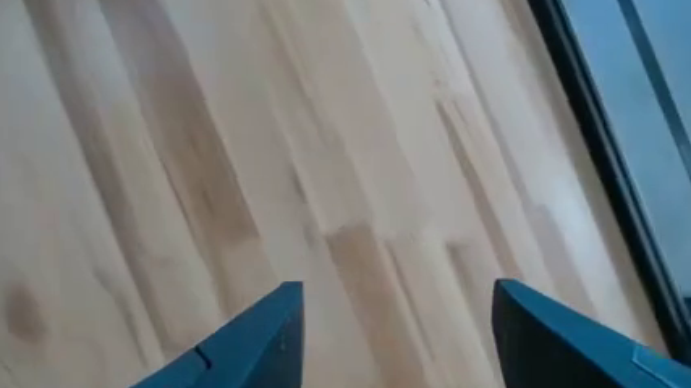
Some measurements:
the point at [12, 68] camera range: 34.1 centimeters
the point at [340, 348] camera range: 38.3 centimeters
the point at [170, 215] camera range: 35.8 centimeters
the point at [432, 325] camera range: 41.1 centimeters
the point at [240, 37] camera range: 39.7 centimeters
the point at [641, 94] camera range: 173.7 centimeters
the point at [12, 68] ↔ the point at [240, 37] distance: 15.1 centimeters
